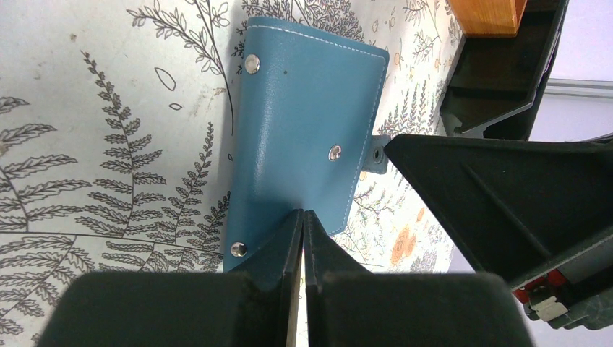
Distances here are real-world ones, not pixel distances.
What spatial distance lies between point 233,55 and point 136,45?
0.035 m

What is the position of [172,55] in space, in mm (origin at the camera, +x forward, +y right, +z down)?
(99, -43, -39)

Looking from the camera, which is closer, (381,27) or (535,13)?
(381,27)

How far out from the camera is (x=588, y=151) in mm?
109

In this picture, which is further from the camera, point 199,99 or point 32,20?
point 199,99

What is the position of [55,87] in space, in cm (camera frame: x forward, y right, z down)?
(7.8, -6.4, -2.3)

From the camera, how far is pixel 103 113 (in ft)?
0.289

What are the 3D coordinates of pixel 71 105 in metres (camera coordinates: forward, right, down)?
(0.082, -0.063, -0.019)

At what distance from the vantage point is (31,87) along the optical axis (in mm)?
75

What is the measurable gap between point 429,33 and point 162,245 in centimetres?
25.5

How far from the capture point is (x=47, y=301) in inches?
3.50

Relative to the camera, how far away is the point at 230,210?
0.414 ft

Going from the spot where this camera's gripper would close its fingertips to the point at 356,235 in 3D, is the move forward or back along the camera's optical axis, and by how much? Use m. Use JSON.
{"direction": "forward", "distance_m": 0.094}

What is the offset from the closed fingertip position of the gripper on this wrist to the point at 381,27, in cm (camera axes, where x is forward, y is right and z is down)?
(4.5, 4.8, -11.3)

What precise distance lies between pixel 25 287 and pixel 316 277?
81 mm

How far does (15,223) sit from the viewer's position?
0.079 meters

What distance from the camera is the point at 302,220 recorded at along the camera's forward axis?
0.129m

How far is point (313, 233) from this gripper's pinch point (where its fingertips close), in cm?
4.2

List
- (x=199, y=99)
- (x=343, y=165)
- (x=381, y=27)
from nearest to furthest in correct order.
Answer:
1. (x=199, y=99)
2. (x=343, y=165)
3. (x=381, y=27)

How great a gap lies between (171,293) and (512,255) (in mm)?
132

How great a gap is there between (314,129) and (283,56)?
0.035 meters

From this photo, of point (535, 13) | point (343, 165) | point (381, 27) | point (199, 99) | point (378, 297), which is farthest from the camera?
point (535, 13)

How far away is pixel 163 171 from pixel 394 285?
95 mm

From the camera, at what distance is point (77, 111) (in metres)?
0.083

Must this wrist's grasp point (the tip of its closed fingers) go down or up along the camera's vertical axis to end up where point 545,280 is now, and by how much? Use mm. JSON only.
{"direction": "down", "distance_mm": 22}

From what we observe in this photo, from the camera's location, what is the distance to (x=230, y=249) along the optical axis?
128 millimetres

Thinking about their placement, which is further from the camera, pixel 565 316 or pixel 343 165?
pixel 343 165
